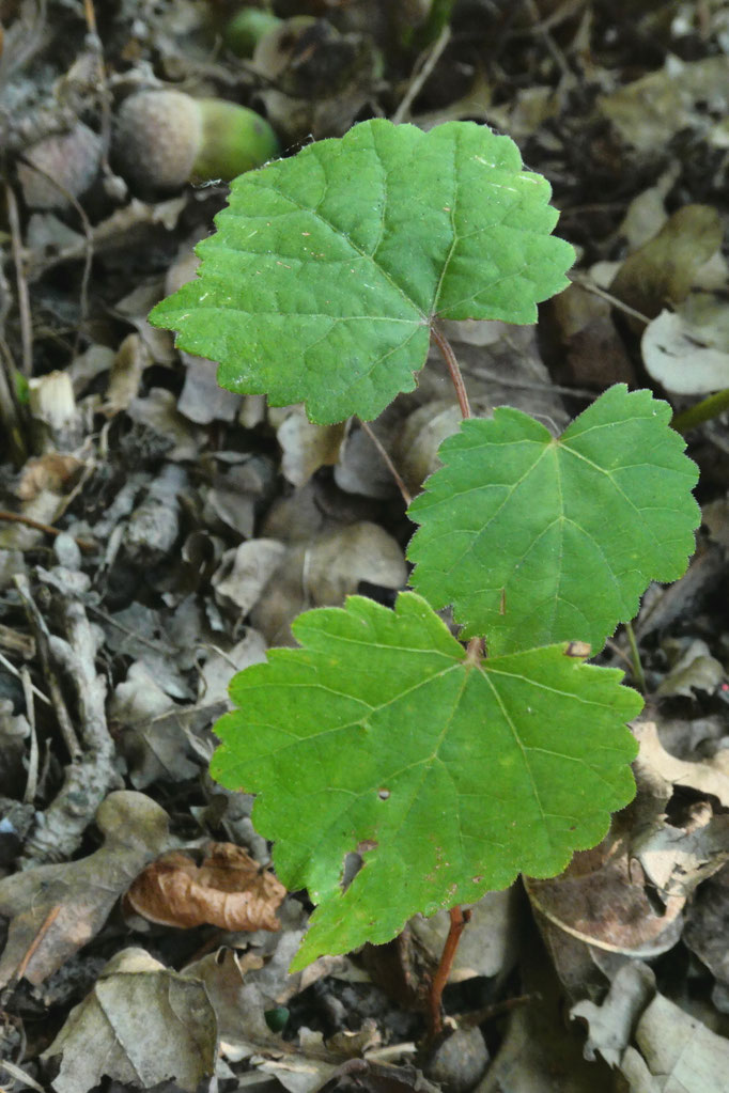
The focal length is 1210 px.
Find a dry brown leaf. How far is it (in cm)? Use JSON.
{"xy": [608, 905], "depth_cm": 17.7}
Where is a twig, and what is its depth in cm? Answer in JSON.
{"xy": [94, 742], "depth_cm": 19.4}
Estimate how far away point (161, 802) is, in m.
0.194
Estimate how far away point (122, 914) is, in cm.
18.1
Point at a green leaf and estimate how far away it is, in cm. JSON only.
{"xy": [421, 763], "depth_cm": 15.0}
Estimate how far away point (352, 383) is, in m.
0.162
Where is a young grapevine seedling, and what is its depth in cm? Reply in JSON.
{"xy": [480, 540], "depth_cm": 15.9}
